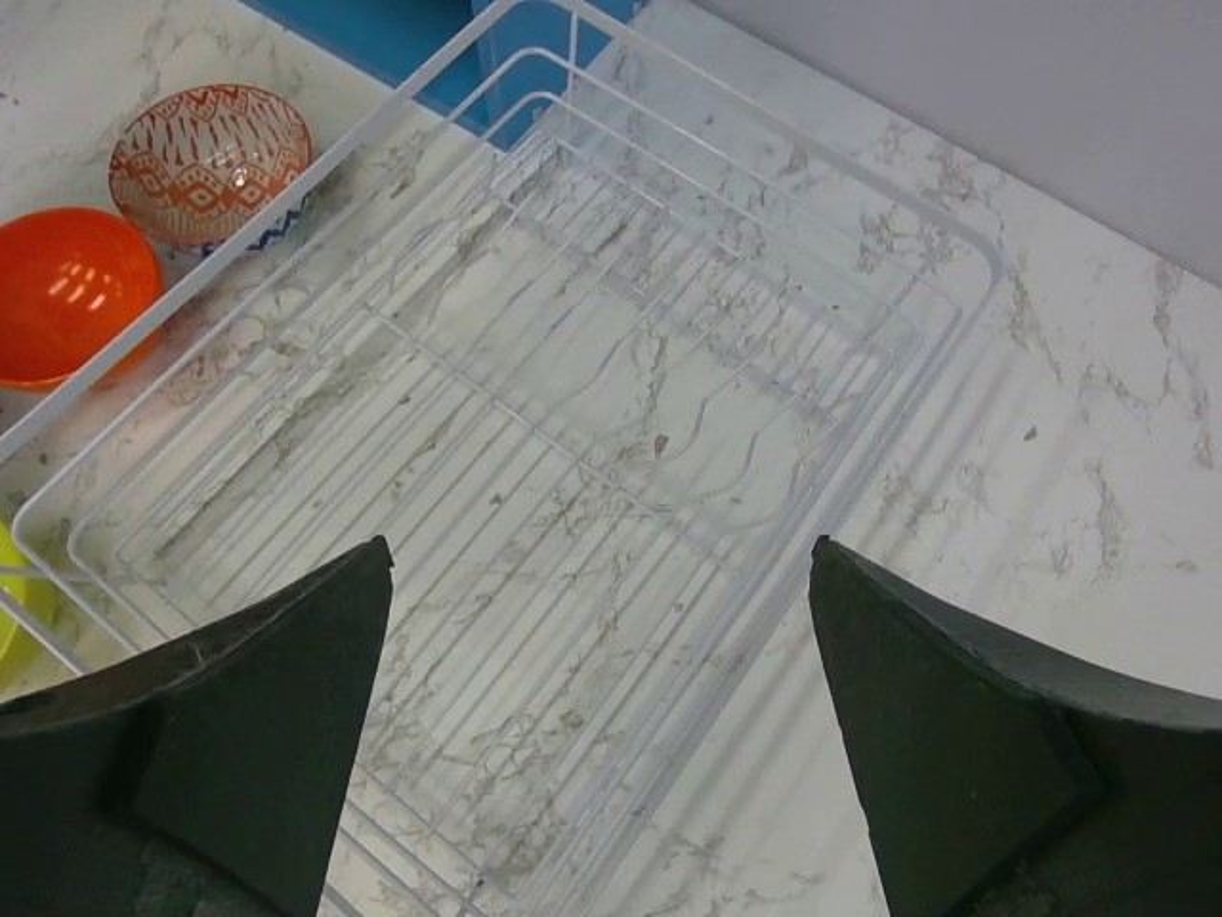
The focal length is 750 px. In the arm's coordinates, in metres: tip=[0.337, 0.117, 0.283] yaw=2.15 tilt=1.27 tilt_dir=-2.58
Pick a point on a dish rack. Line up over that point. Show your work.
Dish rack: pixel (573, 383)
Spot straight below the gripper: (580, 698)
Gap right in the image ≈ -0.004 m
Gap up in the image ≈ 0.183 m
Image right, in the arm's axes = (cos(yaw), sin(yaw)) = (cos(2.15), sin(2.15)) = (-0.547, 0.837)
Image up, in the arm's axes = (-sin(yaw), cos(yaw)) = (-0.837, -0.547)
Move = gap right × image right + gap up × image up = -0.004 × (-0.547, 0.837) + 0.183 × (-0.837, -0.547) = (-0.151, -0.103) m
New position = tip + move = (0.337, 0.117) + (-0.151, -0.103) = (0.186, 0.014) m
Distance to move = √((-0.151)² + (-0.103)²) = 0.183 m
Lined up to begin with (within 0.02 m)? 0.183 ≥ 0.02, so no
